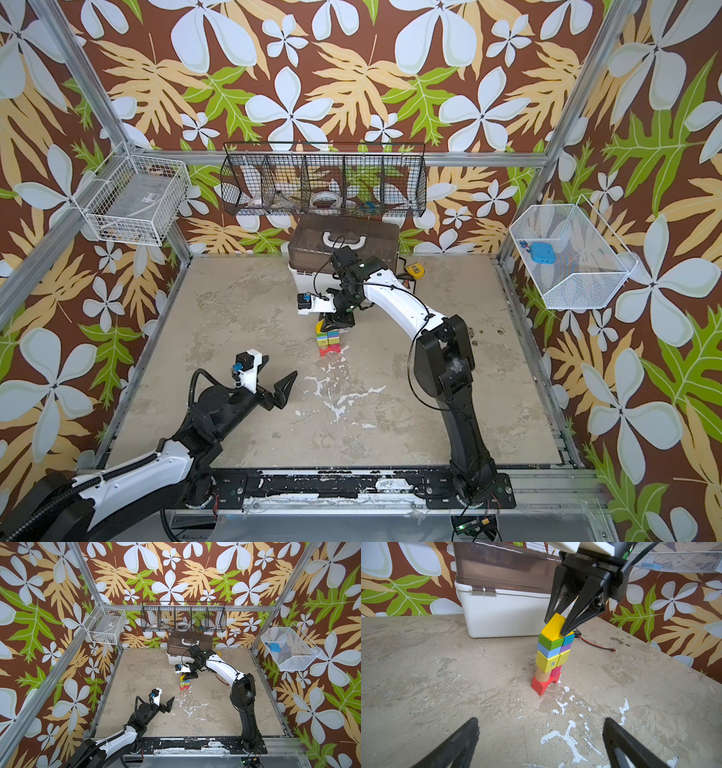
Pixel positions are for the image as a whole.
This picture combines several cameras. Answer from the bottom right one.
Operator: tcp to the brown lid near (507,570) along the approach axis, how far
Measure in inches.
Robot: 11.4 inches
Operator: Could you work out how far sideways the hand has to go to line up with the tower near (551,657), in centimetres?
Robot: right by 2.1 centimetres
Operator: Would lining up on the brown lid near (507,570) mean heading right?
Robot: no
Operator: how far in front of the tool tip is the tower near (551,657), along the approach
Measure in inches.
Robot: 5.1 inches
